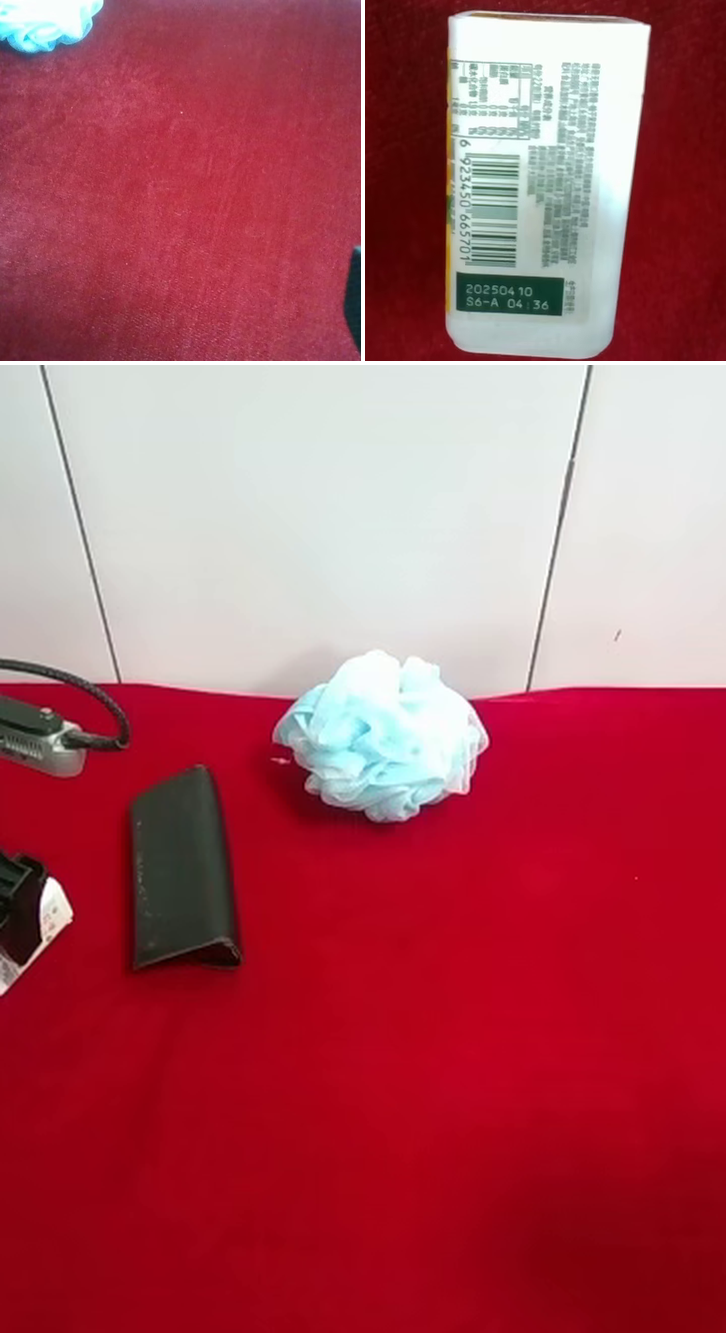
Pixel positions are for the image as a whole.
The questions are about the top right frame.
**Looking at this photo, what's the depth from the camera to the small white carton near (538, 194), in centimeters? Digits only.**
12.2

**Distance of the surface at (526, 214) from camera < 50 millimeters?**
no

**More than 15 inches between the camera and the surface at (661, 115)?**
no

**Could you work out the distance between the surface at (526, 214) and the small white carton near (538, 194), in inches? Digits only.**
0.2

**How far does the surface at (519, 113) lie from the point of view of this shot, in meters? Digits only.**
0.118

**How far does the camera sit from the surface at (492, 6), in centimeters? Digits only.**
15.1

